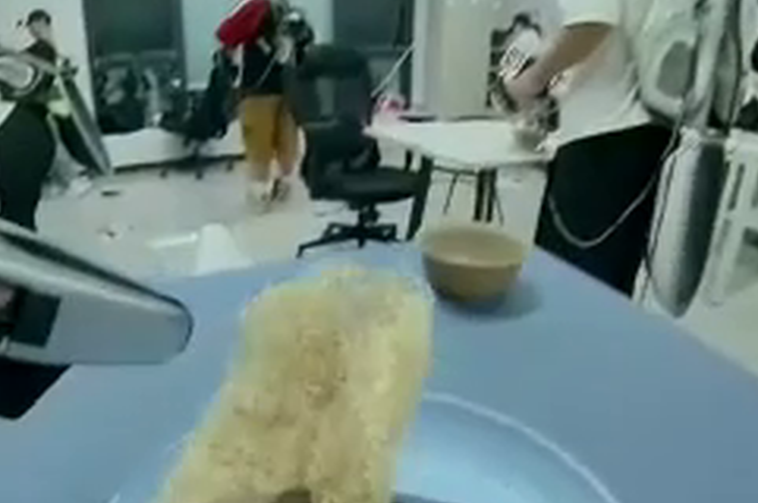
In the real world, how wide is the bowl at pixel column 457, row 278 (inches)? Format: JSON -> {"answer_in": 3.4}
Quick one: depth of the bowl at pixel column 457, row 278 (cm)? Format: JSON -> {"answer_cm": 43.5}
